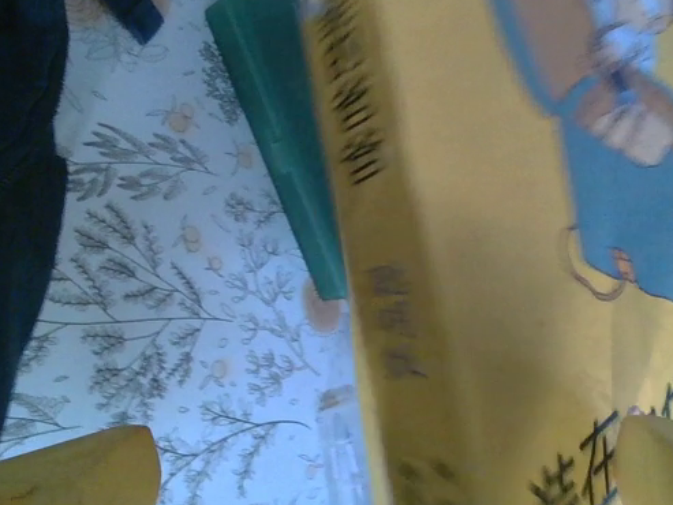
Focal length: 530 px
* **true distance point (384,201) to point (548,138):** 38 millimeters.
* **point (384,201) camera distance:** 79 millimeters.
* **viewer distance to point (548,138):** 95 millimeters.
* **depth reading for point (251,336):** 295 millimeters.
